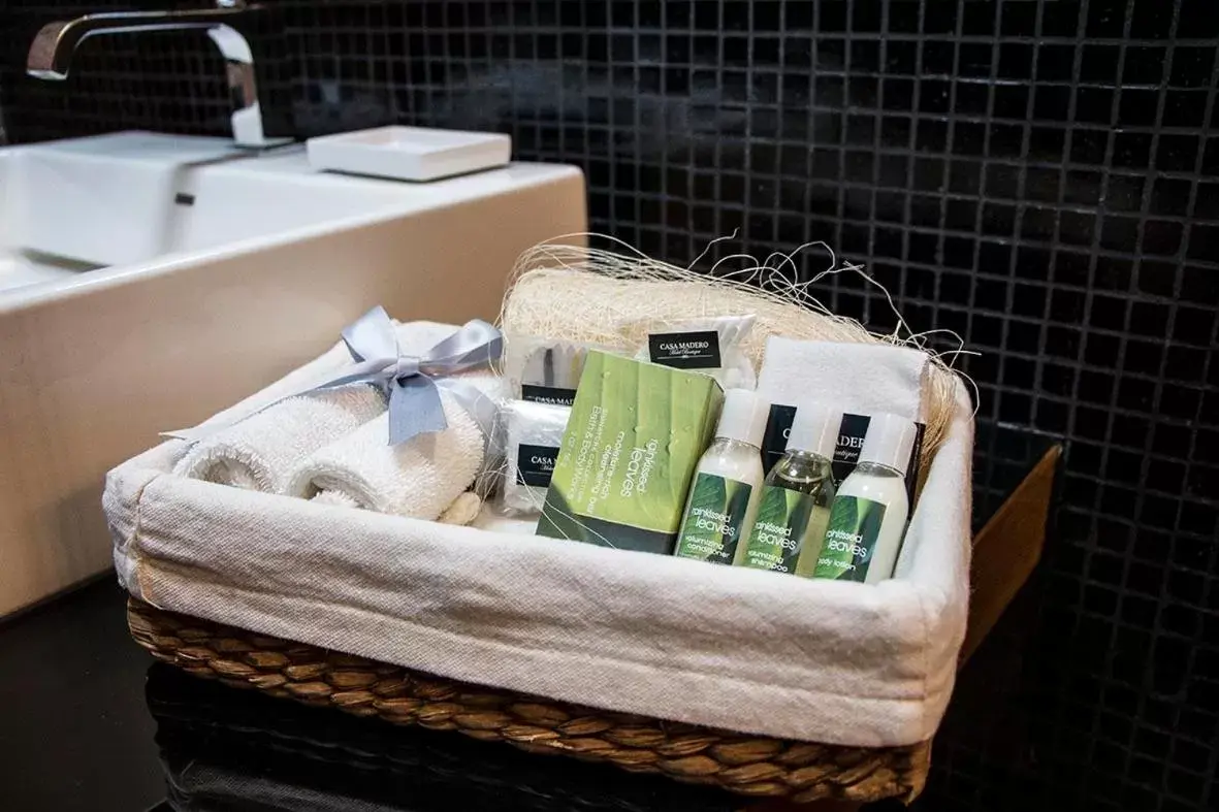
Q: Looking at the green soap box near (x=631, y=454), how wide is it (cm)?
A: About 6.2 cm, judging by the image.
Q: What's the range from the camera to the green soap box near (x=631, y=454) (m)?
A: I'd estimate 0.757 m.
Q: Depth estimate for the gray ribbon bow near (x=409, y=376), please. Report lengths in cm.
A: The camera is 84.1 cm from the gray ribbon bow near (x=409, y=376).
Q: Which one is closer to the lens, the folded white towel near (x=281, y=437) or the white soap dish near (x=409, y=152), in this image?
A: The folded white towel, it seems.
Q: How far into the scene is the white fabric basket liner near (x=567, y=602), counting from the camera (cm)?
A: Estimated at 67.0 cm.
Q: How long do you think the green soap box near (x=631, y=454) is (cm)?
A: My estimate is 8.9 cm.
